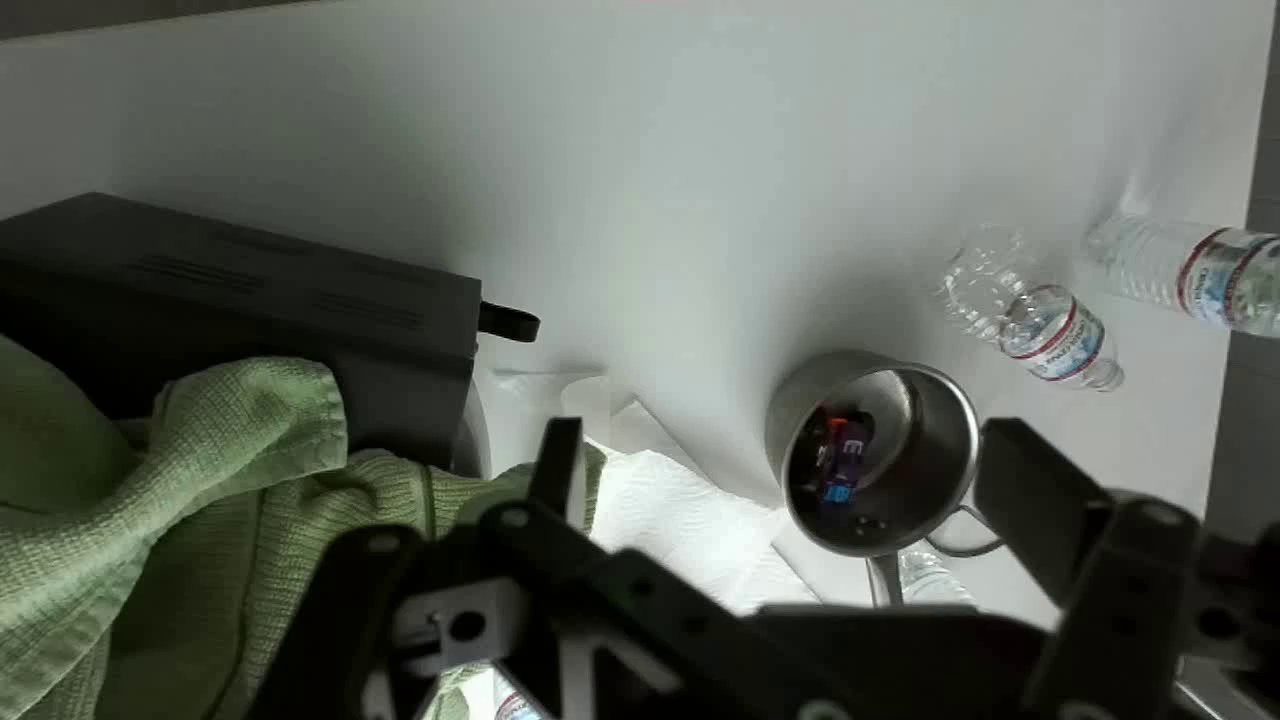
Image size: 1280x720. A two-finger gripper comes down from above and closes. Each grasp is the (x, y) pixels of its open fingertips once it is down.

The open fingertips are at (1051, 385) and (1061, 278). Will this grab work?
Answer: Yes

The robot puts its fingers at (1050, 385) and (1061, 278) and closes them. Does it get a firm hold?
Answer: Yes

